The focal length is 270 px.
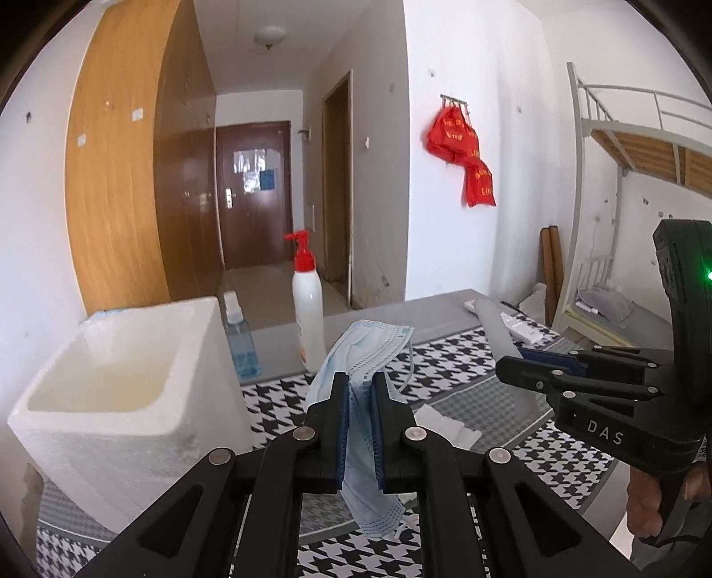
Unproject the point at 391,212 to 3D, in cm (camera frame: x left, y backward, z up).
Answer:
(-19.3, -151.8, 56.2)

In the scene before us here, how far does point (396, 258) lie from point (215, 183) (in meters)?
2.864

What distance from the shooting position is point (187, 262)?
5.127 feet

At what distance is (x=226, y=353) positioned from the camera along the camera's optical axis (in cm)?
23.9

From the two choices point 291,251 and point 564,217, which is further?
point 291,251

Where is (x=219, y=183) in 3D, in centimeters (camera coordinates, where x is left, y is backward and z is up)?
(181.9, -299.5, 164.9)

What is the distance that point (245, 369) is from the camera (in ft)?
1.223

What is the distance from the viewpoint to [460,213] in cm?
146.5

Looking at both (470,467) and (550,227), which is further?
(550,227)

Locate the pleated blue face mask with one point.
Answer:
[365,356]

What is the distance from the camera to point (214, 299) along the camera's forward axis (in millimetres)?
233

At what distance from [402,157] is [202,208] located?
6.381ft

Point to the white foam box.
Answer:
(111, 387)

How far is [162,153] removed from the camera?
0.967 meters

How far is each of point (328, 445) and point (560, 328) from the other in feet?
5.340

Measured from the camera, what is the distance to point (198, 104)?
159.2 centimetres

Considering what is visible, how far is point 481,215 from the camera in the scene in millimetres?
1533

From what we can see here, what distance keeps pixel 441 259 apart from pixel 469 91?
110.5 cm

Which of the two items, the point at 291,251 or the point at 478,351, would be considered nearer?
the point at 478,351
